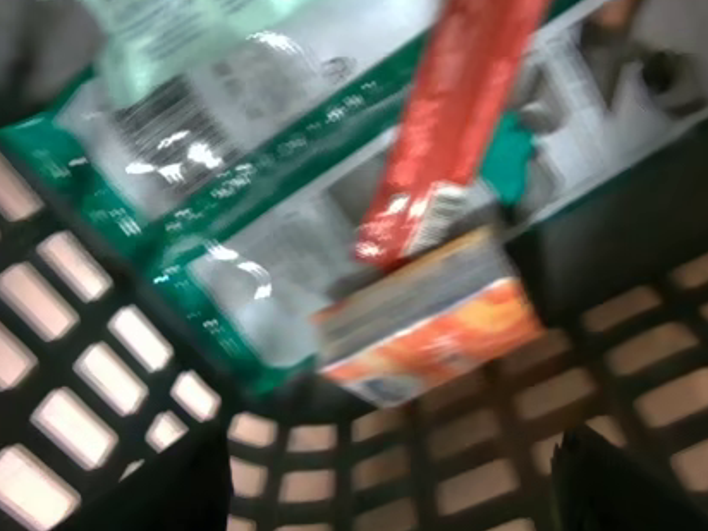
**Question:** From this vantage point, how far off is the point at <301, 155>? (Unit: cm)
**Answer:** 19.6

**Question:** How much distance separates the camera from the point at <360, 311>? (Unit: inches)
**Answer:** 8.0

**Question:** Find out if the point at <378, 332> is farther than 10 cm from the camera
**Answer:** yes

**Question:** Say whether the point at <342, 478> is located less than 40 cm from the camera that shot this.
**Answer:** yes

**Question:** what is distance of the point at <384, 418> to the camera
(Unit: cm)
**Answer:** 23.1

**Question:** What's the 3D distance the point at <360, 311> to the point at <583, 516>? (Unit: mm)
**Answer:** 129

